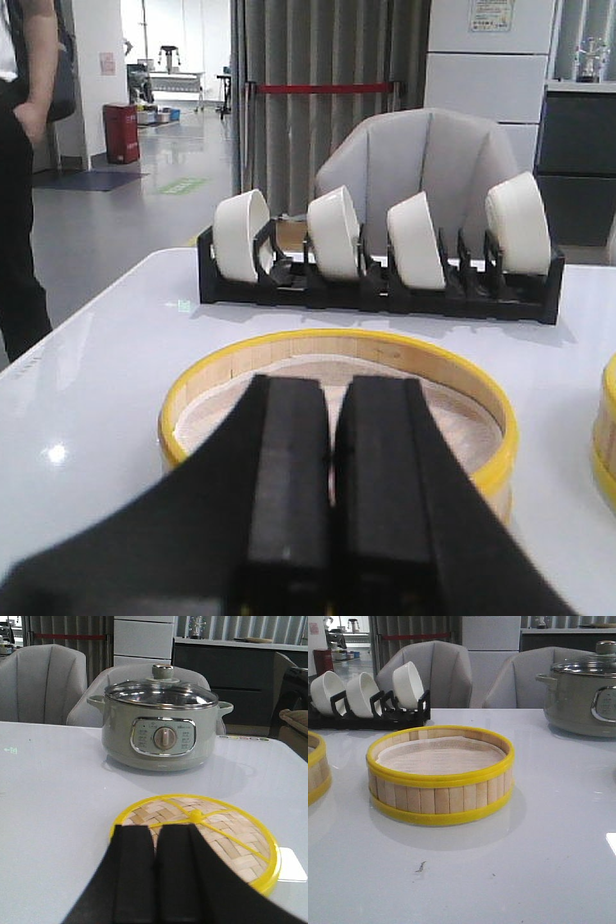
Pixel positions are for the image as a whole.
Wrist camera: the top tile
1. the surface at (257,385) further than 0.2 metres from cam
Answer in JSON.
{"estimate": false}
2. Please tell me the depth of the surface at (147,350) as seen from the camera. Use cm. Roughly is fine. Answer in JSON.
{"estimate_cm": 62}
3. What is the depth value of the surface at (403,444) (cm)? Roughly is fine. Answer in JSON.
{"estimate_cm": 9}
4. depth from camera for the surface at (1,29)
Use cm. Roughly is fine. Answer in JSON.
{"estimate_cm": 158}
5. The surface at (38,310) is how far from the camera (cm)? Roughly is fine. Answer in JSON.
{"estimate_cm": 193}
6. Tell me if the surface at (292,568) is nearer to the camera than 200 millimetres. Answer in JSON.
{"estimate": true}
